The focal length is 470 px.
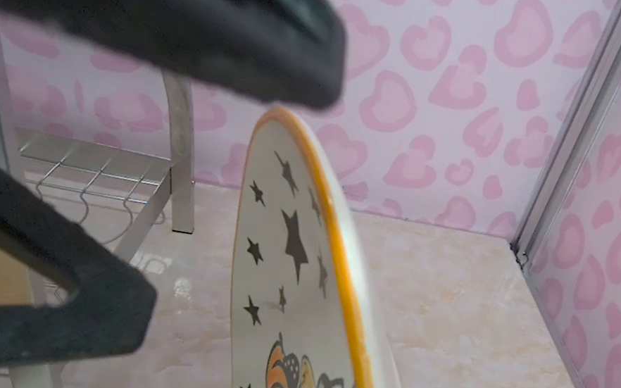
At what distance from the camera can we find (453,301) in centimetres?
50.8

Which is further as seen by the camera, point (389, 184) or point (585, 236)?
point (389, 184)

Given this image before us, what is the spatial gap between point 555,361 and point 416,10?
398 mm

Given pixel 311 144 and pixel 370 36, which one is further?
pixel 370 36

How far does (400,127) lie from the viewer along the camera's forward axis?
2.025 feet

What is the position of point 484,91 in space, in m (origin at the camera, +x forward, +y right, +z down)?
(0.589, 0.222, -0.120)

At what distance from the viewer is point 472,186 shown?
2.116 ft

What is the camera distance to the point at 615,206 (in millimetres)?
505

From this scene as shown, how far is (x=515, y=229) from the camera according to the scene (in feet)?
2.194

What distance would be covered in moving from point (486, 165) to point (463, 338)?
0.259 metres

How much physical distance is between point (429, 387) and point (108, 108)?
487 millimetres

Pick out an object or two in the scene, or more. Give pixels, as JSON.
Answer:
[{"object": "star plate", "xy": [305, 354]}]

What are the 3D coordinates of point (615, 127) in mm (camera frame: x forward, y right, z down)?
(533, 371, -77)

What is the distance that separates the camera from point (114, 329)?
4.09 inches

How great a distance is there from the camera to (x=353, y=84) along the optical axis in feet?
1.973

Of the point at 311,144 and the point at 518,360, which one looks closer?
the point at 311,144

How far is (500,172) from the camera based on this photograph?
633 mm

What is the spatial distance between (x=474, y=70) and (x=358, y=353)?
22.38 inches
